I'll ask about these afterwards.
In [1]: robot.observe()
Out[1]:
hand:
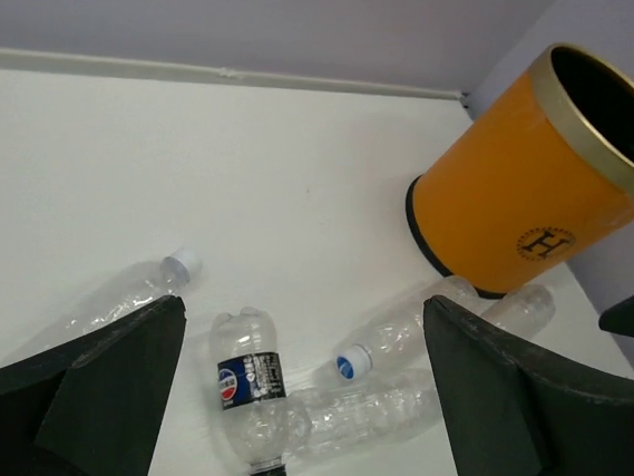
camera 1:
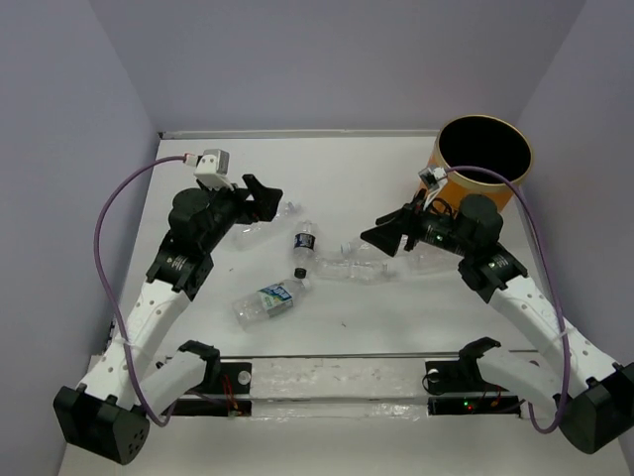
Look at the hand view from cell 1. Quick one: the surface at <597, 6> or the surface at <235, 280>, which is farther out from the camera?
The surface at <597, 6>.
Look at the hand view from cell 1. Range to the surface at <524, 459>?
2.9 inches.
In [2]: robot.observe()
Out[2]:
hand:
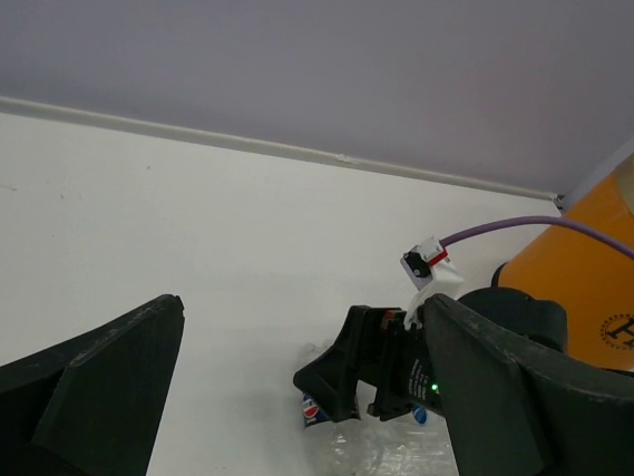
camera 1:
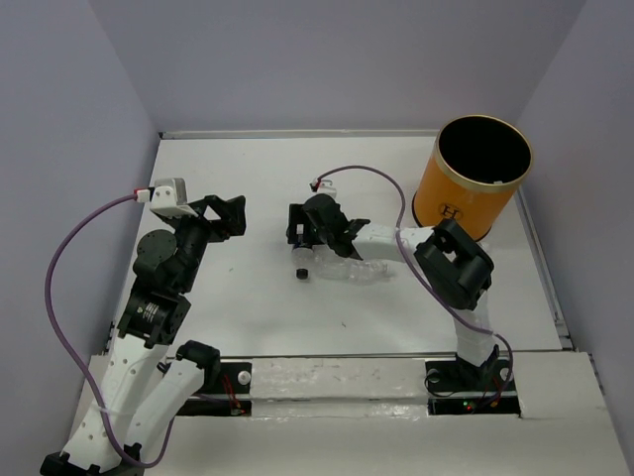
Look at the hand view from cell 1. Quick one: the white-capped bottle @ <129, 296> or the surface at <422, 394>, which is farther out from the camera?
The surface at <422, 394>.
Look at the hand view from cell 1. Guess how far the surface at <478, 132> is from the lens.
21.7 inches.
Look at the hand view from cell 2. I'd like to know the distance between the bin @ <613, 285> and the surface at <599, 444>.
21.9 inches.
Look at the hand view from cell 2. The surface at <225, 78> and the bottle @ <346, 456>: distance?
20.4 inches.
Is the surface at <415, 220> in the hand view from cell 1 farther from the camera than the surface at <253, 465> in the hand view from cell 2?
Yep.
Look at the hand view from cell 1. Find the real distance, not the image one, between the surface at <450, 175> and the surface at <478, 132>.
2.6 inches.
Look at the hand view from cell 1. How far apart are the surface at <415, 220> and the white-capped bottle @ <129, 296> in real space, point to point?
15.6 inches.
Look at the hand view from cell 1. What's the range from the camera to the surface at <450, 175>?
22.9 inches.
